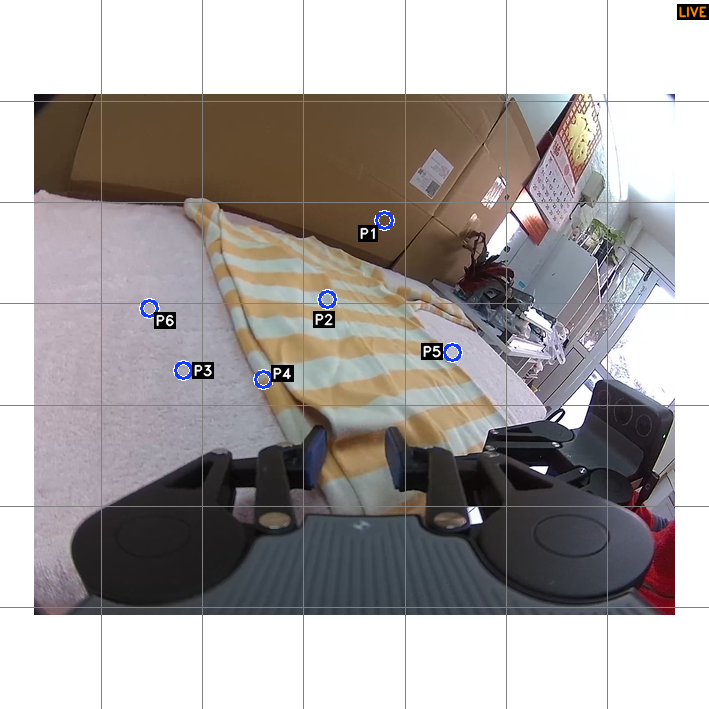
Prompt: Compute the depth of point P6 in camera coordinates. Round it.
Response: around 18 cm

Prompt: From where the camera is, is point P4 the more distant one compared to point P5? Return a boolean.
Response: false

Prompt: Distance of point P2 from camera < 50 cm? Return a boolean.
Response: true

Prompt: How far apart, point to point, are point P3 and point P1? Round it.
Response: around 50 cm

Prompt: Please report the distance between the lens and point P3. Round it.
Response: around 16 cm

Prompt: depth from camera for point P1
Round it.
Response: around 54 cm

